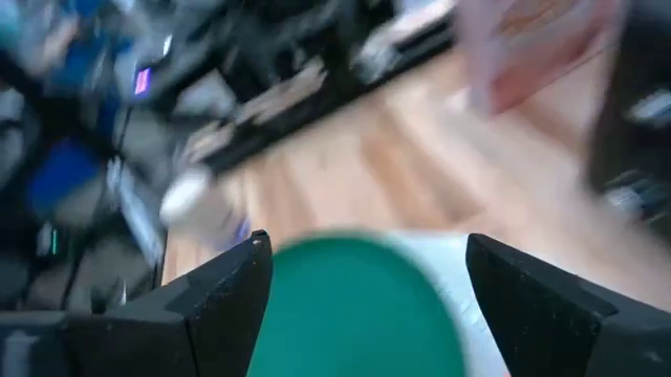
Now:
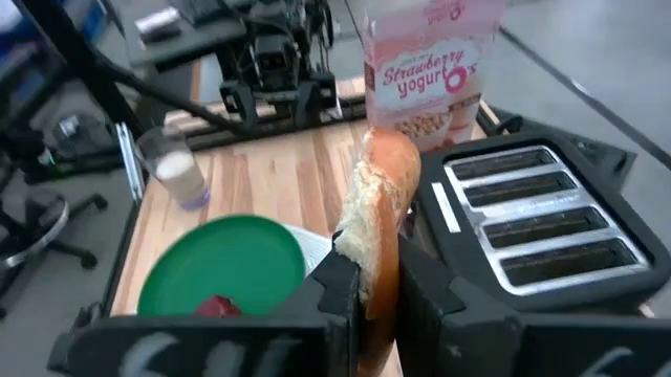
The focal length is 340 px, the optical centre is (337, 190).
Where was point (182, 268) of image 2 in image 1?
hidden
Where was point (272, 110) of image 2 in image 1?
[301, 95]
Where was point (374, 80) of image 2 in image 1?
out of view
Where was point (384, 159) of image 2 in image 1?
moved
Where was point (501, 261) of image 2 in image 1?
out of view
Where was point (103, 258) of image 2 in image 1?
hidden
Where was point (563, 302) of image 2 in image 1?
out of view
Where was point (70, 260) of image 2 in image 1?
hidden
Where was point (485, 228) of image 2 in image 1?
out of view
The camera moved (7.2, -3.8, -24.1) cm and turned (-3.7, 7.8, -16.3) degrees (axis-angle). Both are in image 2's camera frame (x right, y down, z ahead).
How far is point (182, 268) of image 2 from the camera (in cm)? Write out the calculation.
Match in image 1: hidden, so can't triangulate
Depth by eye ≈ 56.7 cm
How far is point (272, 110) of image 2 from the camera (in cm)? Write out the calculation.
Match in image 1: (301, 95)
Lens distortion: small
With the camera's turn undone = (301, 95) rotated by (3.7, -7.8, 16.3) degrees = (285, 56)
Disparity in y = 56 − 110 = -54 px
Pixels from centre = 56 − 190 = -134 px
Depth = (focal length × move down − pixels from centre × move ahead) ÷ disparity = (340 × (-3.8) − (-134) × (-24.1)) ÷ (-54) = (-1292 − 3229.4) ÷ (-54) = -4521.4 ÷ (-54) = 83.7 cm
